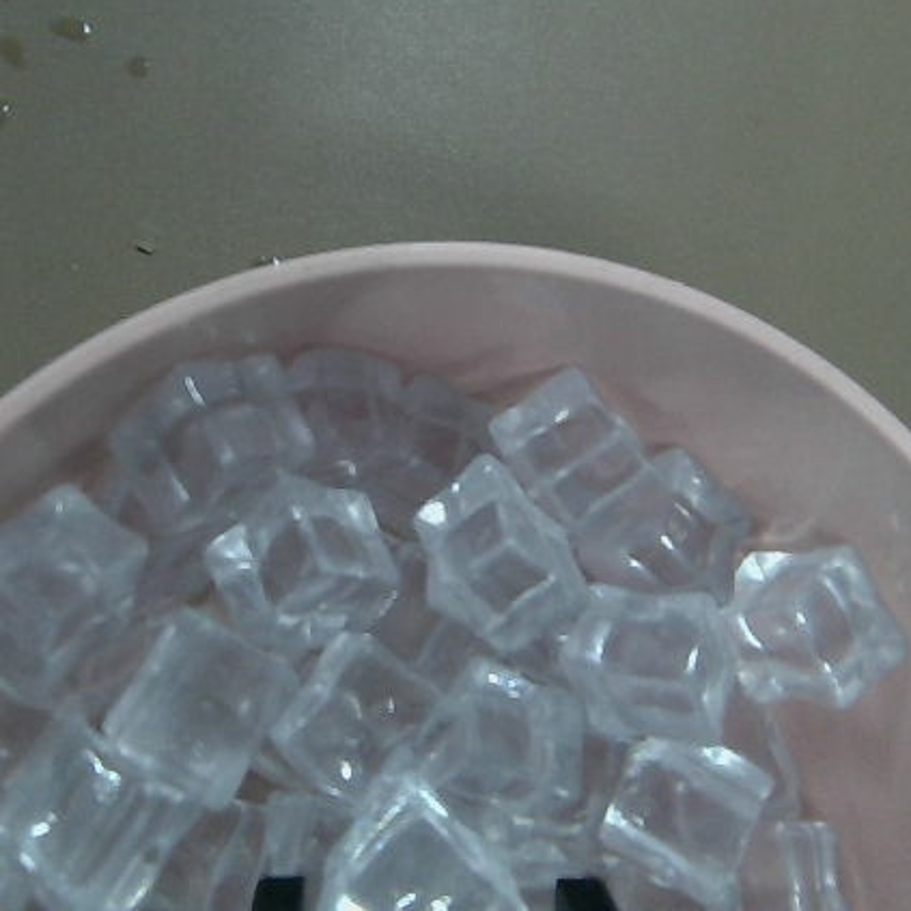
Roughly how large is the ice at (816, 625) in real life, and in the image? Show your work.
True size ~ 2.6 cm
Edges: (811, 552), (823, 702)
Size in the image = sqrt((823 - 811)**2 + (702 - 552)**2) = 150 px
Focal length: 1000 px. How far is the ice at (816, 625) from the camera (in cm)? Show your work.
Depth = focal length * true size / size in the image = 1000 * 2.6 / 150 = 17.3 cm
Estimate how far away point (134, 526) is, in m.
0.158
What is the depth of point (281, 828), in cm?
16.3
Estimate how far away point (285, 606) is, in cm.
16.2
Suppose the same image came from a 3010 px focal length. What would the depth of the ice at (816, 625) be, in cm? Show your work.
Depth = focal length * true size / size in the image = 3010 * 2.6 / 150 = 52.2 cm
